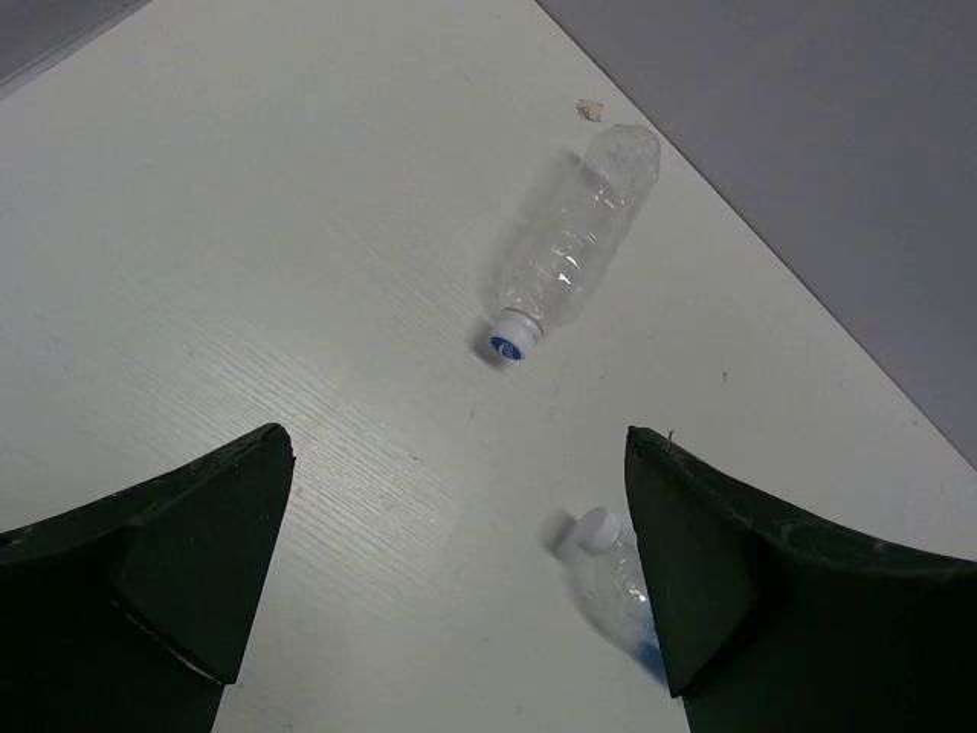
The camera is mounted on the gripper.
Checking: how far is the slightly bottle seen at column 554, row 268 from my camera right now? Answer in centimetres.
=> About 46.3 cm.
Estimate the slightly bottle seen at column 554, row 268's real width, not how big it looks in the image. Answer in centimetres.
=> About 6.5 cm across.
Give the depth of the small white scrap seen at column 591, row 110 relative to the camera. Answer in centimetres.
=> 53.2 cm.
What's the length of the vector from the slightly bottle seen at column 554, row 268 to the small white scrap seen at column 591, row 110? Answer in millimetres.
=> Around 173 mm, point to point.
